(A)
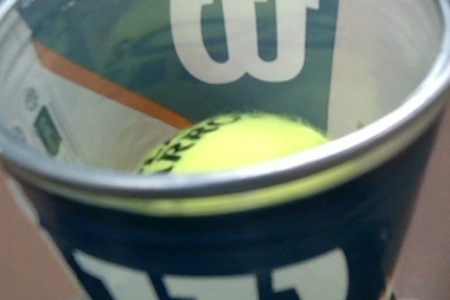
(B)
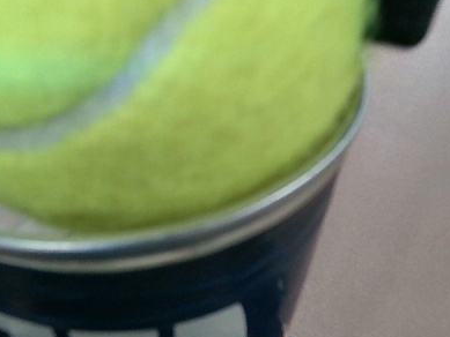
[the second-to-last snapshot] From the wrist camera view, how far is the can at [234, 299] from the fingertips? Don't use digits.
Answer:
Four inches
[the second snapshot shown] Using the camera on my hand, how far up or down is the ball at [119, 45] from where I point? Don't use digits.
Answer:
Up three inches
